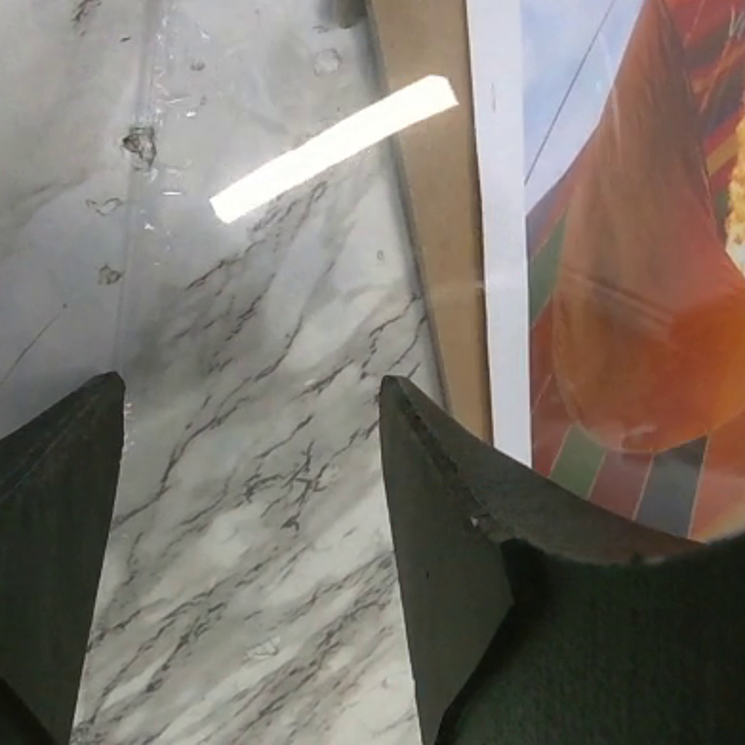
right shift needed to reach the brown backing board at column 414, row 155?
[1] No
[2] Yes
2
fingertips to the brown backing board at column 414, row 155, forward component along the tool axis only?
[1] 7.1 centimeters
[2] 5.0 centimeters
2
